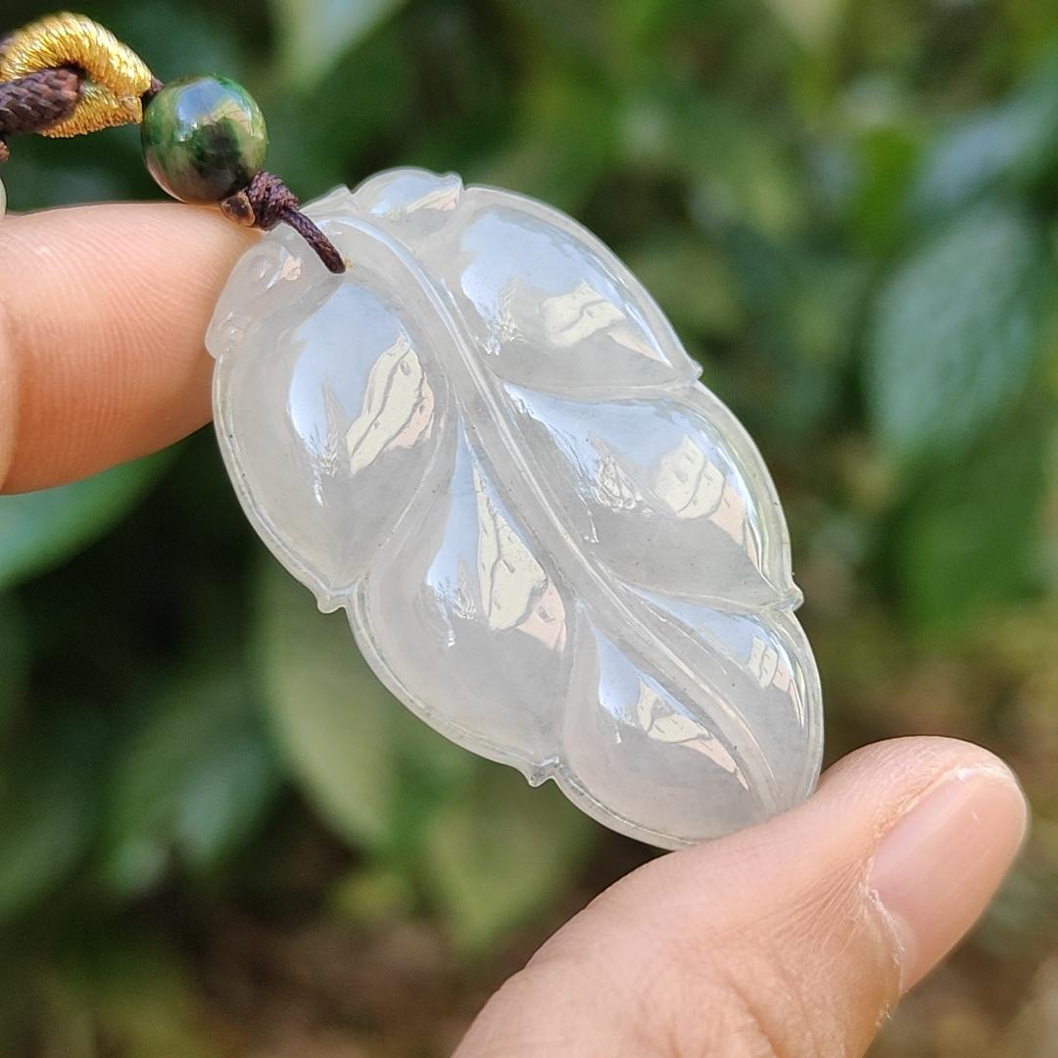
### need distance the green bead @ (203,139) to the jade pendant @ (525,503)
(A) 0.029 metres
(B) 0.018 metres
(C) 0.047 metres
(A)

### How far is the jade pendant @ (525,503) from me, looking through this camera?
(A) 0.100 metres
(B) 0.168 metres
(A)

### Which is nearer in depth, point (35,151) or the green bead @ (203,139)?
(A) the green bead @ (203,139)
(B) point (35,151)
(A)

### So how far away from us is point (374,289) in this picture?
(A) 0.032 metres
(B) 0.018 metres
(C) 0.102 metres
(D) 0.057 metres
(C)

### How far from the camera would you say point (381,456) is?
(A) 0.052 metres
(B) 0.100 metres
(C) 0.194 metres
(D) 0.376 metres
(B)

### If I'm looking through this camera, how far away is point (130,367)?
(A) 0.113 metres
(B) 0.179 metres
(A)

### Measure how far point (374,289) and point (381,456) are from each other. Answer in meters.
0.010 metres

